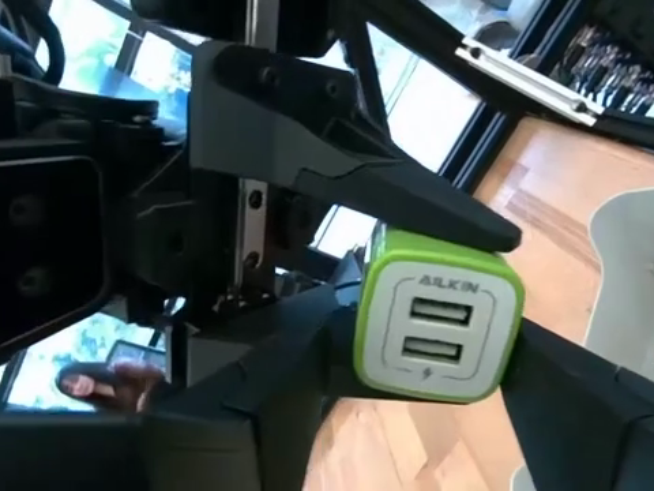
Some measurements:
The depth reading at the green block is 88 millimetres.
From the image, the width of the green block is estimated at 32 millimetres.
